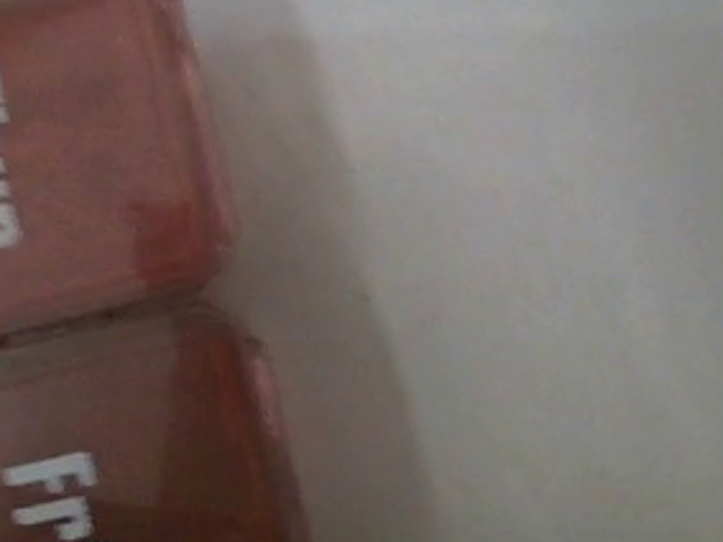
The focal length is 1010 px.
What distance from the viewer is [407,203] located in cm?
10.1

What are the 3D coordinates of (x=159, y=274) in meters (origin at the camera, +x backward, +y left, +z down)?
(-0.080, 0.016, 0.000)

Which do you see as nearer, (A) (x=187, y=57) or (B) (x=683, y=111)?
(A) (x=187, y=57)

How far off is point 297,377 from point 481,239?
0.88 inches

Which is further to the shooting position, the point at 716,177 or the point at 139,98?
the point at 716,177

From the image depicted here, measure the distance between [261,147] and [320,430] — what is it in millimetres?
29

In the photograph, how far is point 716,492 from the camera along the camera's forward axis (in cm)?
10.2

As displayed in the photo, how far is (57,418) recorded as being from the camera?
80 millimetres

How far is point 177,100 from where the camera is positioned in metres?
0.080

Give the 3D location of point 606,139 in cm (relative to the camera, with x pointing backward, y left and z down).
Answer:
(-10.2, -2.3, -1.3)

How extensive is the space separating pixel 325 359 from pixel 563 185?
0.093 ft

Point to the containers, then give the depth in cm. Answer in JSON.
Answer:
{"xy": [31, 484], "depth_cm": 7.9}

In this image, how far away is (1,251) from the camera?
78 millimetres

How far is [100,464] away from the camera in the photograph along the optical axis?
80 mm

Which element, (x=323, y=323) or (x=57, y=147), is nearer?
(x=57, y=147)

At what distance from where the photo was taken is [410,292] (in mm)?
101

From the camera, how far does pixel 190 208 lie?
80 millimetres
